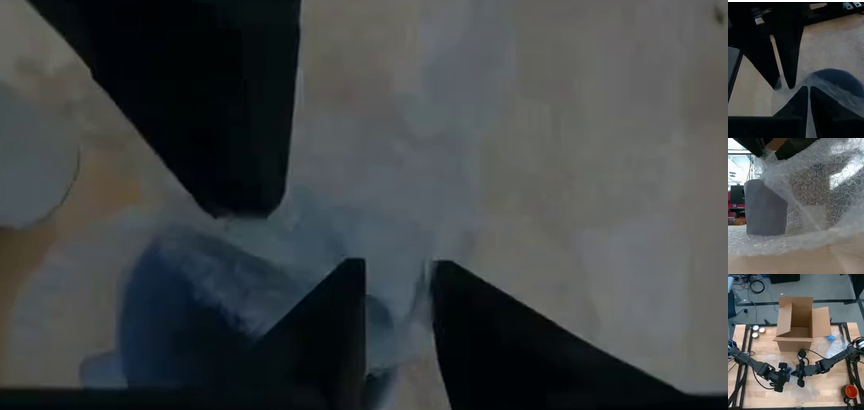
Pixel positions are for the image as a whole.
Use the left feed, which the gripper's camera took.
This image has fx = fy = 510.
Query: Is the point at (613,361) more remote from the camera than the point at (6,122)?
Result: No.
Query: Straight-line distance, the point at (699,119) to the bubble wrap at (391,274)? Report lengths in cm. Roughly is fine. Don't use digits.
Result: Sixteen centimetres.
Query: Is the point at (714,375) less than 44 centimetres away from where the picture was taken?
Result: Yes.
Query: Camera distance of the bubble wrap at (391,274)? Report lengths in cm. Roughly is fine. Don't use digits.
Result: Twenty-three centimetres.
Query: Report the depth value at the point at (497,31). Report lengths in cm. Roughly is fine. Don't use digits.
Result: Twenty-six centimetres.
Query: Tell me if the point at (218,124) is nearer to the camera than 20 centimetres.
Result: Yes.
